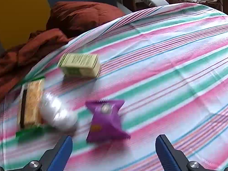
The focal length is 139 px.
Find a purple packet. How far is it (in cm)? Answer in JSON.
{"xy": [105, 119], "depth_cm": 16.5}
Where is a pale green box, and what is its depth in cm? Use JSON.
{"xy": [80, 65], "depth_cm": 22.2}
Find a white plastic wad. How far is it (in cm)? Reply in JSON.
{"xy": [58, 112], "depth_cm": 18.5}
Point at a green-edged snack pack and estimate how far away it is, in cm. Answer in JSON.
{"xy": [30, 103], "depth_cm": 21.4}
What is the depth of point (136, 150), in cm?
17.4
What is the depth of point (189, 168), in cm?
6.6
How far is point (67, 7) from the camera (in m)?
0.415
